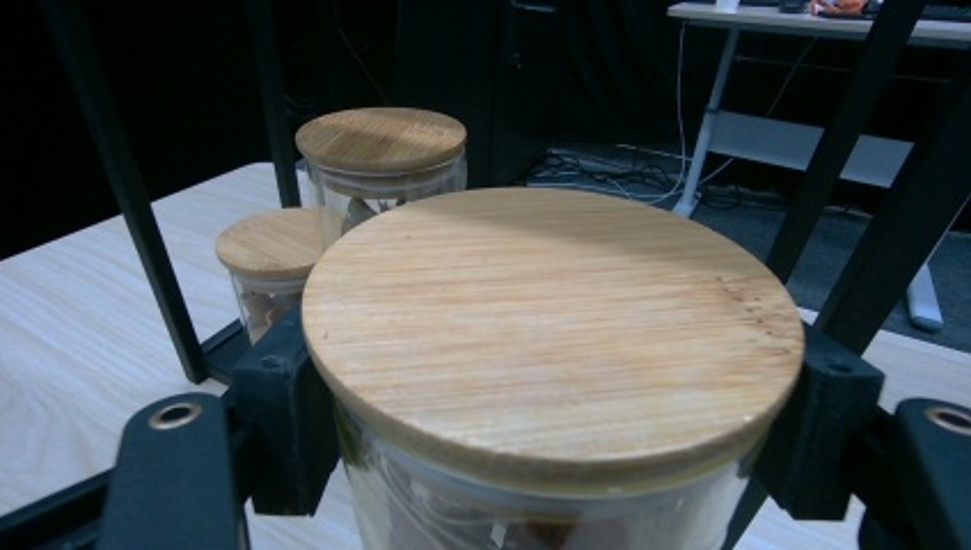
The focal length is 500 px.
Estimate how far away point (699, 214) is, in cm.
190.5
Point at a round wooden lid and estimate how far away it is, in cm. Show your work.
Location: (555, 338)
Edges: (304, 324), (800, 357)
Apparent span = √((800 - 304)² + (357 - 324)²) = 497 px
Actual span ≈ 6.2 cm
Distance = focal length × actual span / apparent span = 500 × 6.2 / 497 = 6.2 cm
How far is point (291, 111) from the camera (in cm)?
159.0
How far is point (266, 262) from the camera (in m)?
0.24
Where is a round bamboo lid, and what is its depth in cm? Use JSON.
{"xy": [269, 246], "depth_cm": 24.9}
